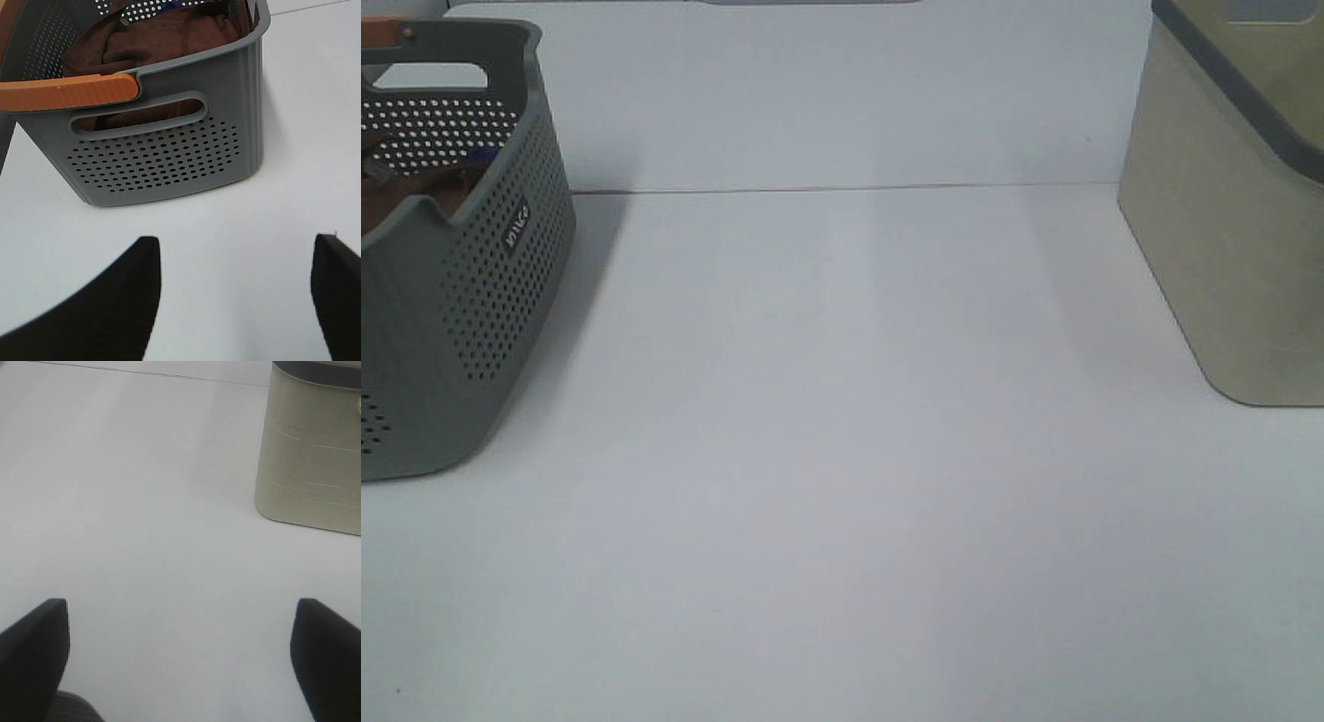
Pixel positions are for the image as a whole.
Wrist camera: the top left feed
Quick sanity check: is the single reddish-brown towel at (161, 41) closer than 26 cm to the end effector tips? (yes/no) No.
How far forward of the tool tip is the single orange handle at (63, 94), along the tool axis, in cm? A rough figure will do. 19 cm more.
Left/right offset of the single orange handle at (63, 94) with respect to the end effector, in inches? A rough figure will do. 5 in left to line up with the single orange handle at (63, 94).
